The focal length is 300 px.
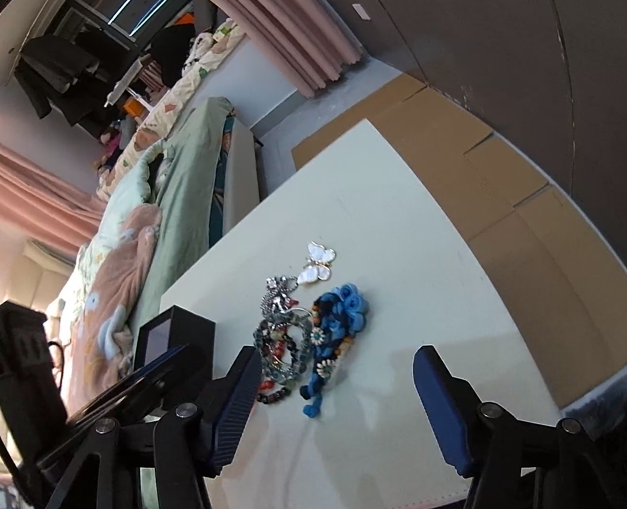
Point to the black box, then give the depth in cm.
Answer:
(175,334), 28.6 cm

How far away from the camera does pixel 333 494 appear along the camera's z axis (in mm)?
153

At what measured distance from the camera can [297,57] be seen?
51.73 inches

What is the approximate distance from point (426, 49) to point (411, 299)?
3.150ft

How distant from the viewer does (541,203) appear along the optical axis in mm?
548

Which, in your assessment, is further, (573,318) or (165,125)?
(165,125)

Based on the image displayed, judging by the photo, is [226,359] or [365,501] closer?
[365,501]

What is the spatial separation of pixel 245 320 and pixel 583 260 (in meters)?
0.66

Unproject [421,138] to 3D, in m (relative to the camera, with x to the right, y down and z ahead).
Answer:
(0.356, -0.399, 0.902)

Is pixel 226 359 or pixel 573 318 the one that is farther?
pixel 573 318

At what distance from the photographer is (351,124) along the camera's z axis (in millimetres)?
1213

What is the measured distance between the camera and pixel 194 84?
143.0cm

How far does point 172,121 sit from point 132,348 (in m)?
1.54

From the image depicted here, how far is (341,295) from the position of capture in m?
0.22

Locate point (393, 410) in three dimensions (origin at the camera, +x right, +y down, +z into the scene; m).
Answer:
(0.049, 0.098, 0.164)

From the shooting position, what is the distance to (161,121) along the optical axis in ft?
5.03

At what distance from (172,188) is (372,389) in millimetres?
877

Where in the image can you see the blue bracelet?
(339, 325)

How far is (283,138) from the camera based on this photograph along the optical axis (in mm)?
1580
